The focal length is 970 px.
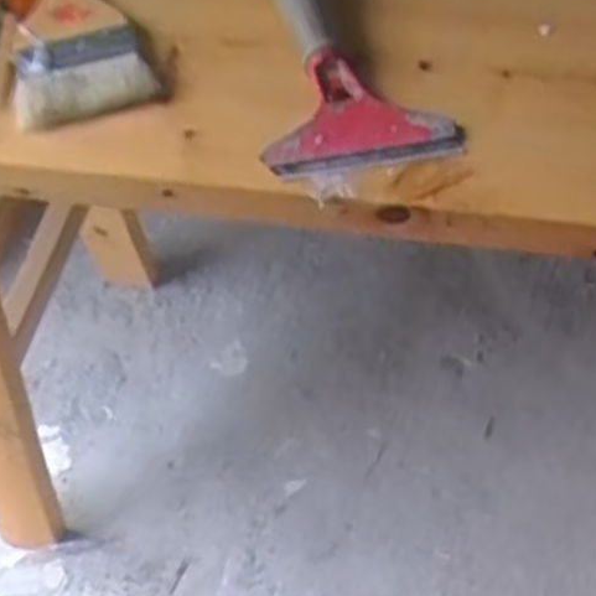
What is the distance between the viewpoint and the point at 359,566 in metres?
0.823

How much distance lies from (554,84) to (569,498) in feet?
1.416

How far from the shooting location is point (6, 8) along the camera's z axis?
2.012 ft

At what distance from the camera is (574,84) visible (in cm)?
54.0

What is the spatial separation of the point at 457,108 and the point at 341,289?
47.5 centimetres

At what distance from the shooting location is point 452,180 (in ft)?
1.685

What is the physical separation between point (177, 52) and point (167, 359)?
1.473 feet

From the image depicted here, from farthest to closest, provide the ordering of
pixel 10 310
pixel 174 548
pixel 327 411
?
1. pixel 327 411
2. pixel 174 548
3. pixel 10 310

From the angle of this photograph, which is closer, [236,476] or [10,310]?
[10,310]

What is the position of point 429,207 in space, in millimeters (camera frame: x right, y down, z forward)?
(67, -45, 502)

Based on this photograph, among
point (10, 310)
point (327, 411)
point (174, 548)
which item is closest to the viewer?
point (10, 310)

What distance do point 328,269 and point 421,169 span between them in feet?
1.680

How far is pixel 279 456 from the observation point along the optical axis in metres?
0.895

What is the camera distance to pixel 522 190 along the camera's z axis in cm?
50.2

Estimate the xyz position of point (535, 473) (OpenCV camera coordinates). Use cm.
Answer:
(21.5, 15.9, 86.7)

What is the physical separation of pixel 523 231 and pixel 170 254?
0.575 metres

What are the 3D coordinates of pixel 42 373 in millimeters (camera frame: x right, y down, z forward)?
(-252, 75, 965)

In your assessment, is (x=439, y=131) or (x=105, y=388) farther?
(x=105, y=388)

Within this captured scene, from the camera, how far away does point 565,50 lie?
1.798ft

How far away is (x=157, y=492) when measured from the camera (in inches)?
34.64

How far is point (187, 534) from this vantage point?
849mm

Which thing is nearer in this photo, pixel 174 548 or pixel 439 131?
pixel 439 131

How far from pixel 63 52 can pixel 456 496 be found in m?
0.503
